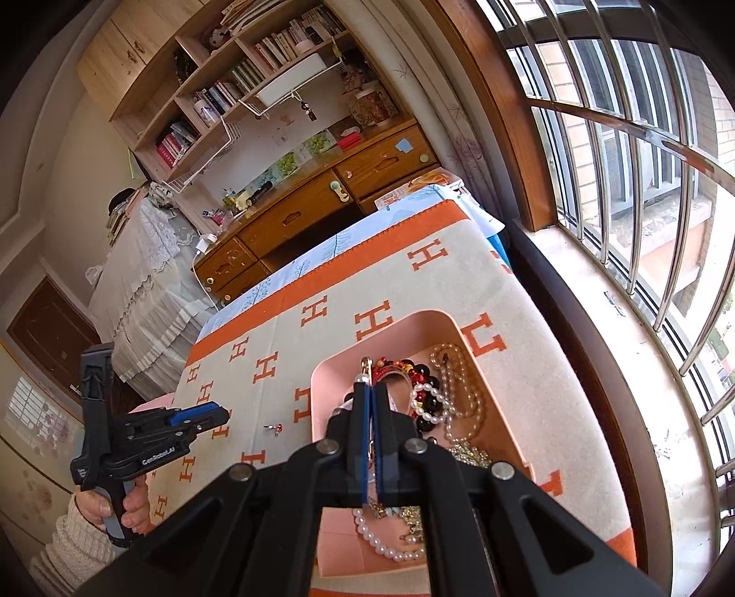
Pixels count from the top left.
Query: Is the surface at (463, 421) further back in the scene than the surface at (293, 316)? Answer yes or no.
Result: No.
Query: Is the surface at (427, 397) further back in the scene than the surface at (480, 97)? Answer yes or no.
Result: No.
Query: Is the surface at (239, 426) further back in the scene than the surface at (421, 543)? Answer yes or no.
Result: Yes.
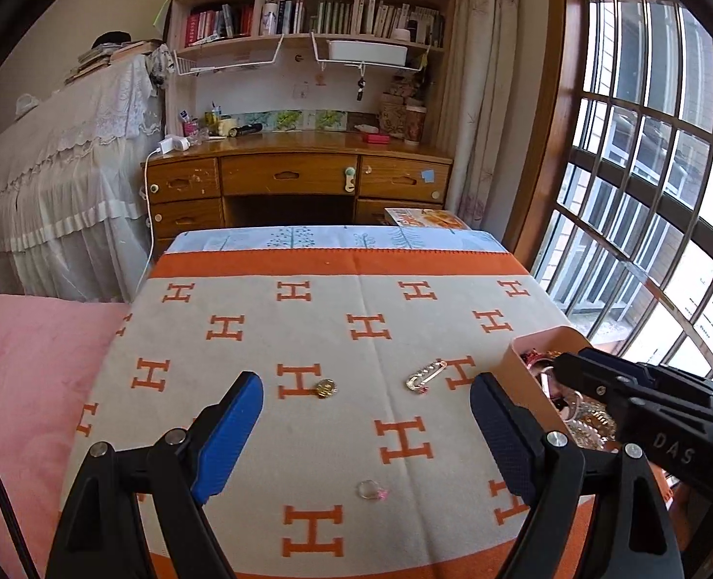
Query: Is the surface at (421, 144) further back in the scene than the surface at (303, 335)? Answer yes or no.
Result: Yes.
Query: Is the surface at (391, 521) further back in the scene than the surface at (493, 120)? Answer yes or no.
Result: No.
Query: Is the surface at (354, 170) further back in the scene than the surface at (457, 431)? Answer yes or no.
Result: Yes.
